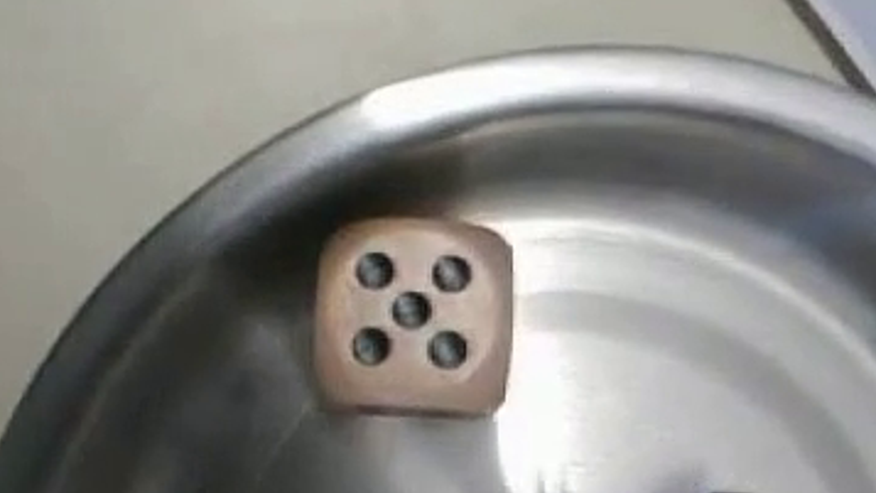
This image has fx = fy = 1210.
[INFO] depth of the steel bowl: 20.8 cm
[INFO] estimated width of the die: 3.0 cm
[INFO] the die distance from viewpoint: 18.2 cm
